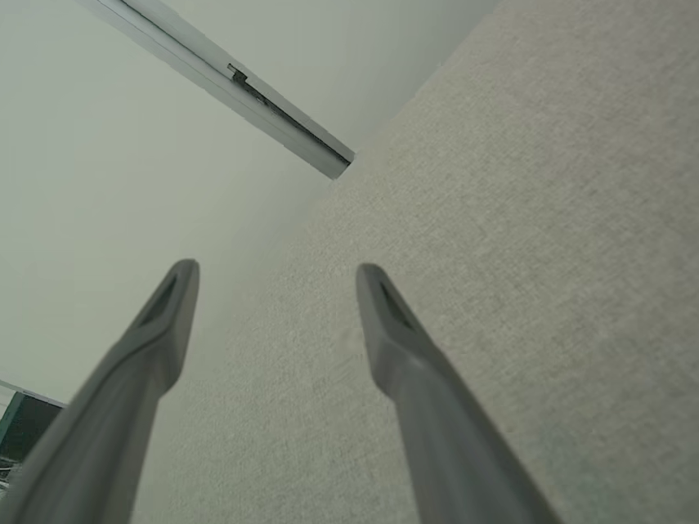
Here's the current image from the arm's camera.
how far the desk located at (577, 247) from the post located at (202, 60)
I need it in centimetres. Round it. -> My estimate is 60 centimetres.
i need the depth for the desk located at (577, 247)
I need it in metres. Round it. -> Roughly 0.18 metres.
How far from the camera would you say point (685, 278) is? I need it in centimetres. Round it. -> I'd say 15 centimetres.
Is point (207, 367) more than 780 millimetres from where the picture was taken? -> No.
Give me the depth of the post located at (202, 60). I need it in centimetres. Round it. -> Roughly 58 centimetres.
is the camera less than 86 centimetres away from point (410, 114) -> Yes.
